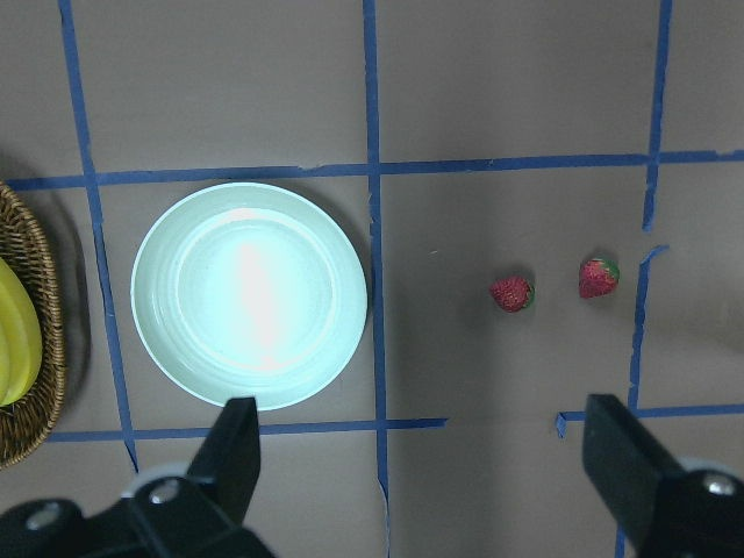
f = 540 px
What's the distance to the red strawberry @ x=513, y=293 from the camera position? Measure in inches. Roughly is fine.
The camera is 18 in from the red strawberry @ x=513, y=293.

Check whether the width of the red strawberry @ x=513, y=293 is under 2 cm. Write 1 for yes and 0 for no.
0

